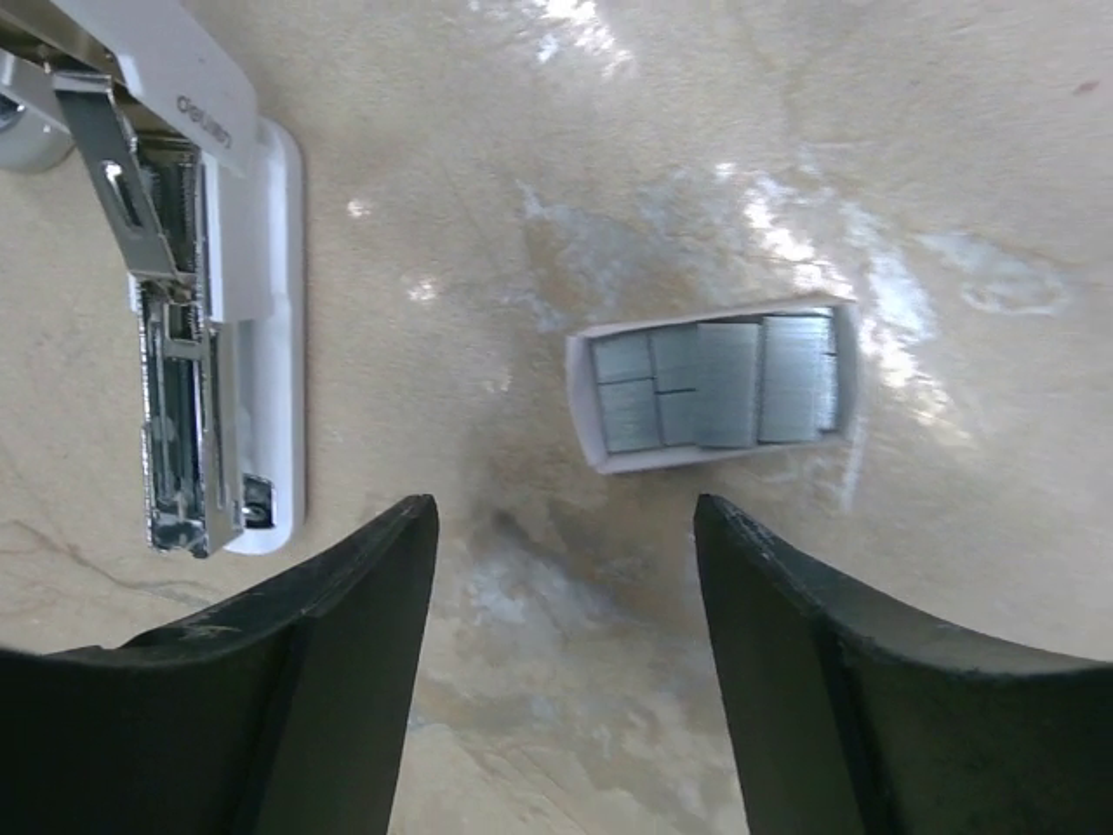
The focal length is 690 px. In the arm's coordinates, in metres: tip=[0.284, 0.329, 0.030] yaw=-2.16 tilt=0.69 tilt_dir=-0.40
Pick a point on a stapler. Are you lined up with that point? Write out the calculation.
Stapler: pixel (195, 174)
Spot straight below the gripper: (576, 486)
Offset right in the picture ≈ -0.069 m
Offset up in the picture ≈ 0.069 m
Picture right, in the arm's axes = (cos(yaw), sin(yaw)) = (cos(-2.16), sin(-2.16)) = (-0.556, -0.831)
Picture up, in the arm's axes = (-sin(yaw), cos(yaw)) = (0.831, -0.556)
Move = offset right × picture right + offset up × picture up = -0.069 × (-0.556, -0.831) + 0.069 × (0.831, -0.556) = (0.096, 0.019) m
Target = tip + move = (0.284, 0.329) + (0.096, 0.019) = (0.380, 0.348) m
Length of the move = √(0.096² + 0.019²) = 0.098 m
Lined up (within 0.02 m)? 0.098 ≥ 0.02, so no
